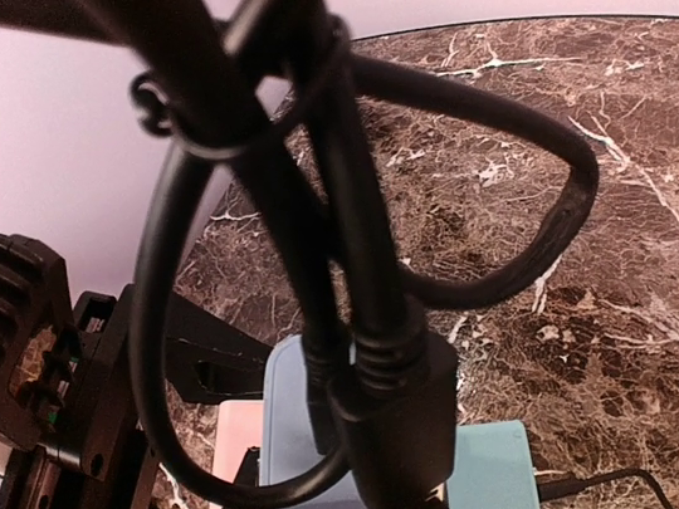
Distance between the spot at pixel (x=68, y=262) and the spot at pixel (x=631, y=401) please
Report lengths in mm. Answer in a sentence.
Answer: As the crow flies, the spot at pixel (x=68, y=262) to the spot at pixel (x=631, y=401) is 639 millimeters.
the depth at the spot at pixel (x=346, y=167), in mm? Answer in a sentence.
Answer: In this image, the depth of the spot at pixel (x=346, y=167) is roughly 55 millimeters.
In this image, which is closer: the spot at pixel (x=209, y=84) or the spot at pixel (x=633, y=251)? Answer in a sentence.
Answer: Looking at the spot at pixel (x=209, y=84) and the spot at pixel (x=633, y=251), the camera sits closer to the spot at pixel (x=209, y=84).
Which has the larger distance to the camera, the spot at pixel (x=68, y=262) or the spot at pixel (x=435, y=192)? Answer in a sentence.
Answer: In terms of distance to the camera, between the spot at pixel (x=68, y=262) and the spot at pixel (x=435, y=192) the larger belongs to the spot at pixel (x=68, y=262).
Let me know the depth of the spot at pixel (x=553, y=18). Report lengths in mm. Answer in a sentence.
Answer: The distance between the camera and the spot at pixel (x=553, y=18) comes out to 426 millimeters.
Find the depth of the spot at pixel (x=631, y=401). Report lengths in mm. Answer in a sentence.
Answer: From the lens, the spot at pixel (x=631, y=401) is about 222 millimeters away.
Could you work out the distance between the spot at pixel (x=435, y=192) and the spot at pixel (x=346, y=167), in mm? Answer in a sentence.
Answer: Measured point to point, the spot at pixel (x=435, y=192) and the spot at pixel (x=346, y=167) are 358 millimeters apart.
